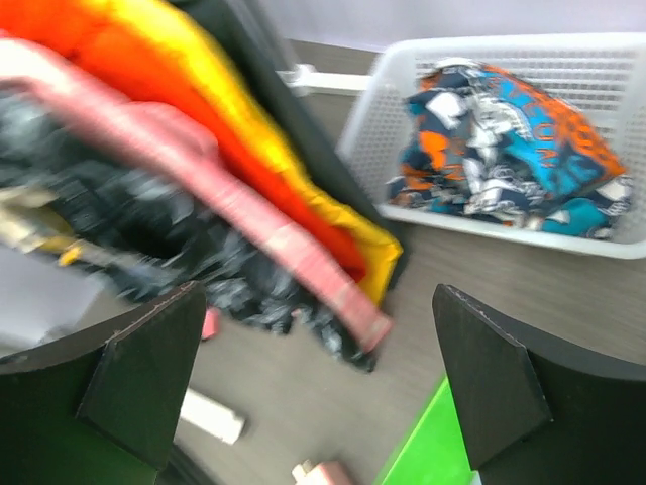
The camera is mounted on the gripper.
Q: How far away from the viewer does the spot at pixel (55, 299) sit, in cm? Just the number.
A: 70.7
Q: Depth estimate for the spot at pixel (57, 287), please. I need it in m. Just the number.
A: 0.697
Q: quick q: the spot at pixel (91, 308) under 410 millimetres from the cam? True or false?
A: false
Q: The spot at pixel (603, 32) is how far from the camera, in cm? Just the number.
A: 47.6
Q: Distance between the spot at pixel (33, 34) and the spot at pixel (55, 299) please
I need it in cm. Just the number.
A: 62.4
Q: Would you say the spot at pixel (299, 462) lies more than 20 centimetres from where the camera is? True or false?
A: true
